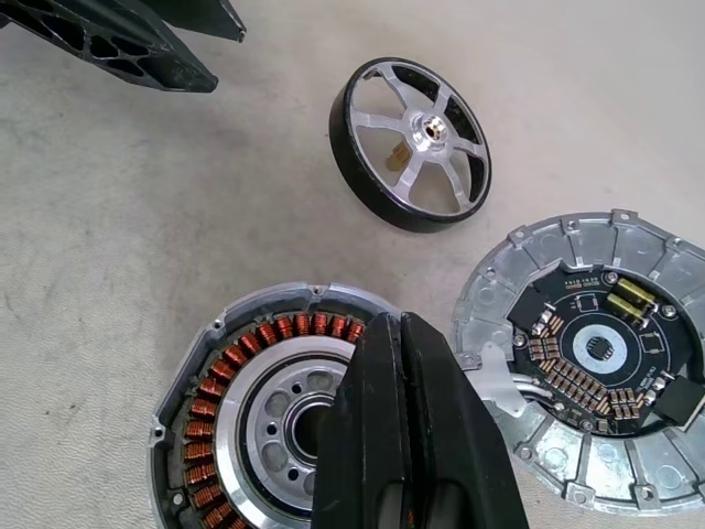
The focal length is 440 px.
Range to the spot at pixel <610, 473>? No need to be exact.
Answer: 120 mm or so.
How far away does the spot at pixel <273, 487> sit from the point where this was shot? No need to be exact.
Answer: 117 mm from the camera.
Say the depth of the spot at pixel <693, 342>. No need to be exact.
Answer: Looks like 129 mm.
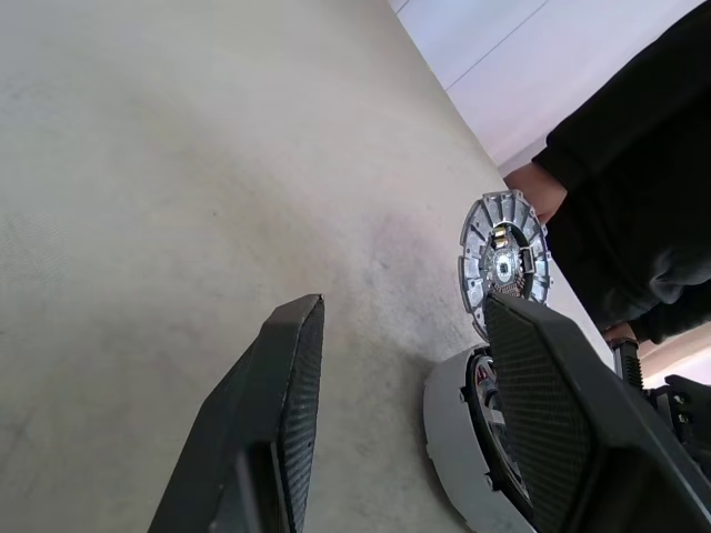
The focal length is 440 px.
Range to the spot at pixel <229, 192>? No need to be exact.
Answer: 189 mm or so.
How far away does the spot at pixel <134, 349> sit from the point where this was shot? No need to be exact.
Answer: 125 mm from the camera.
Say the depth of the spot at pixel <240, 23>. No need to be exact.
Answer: Looks like 288 mm.
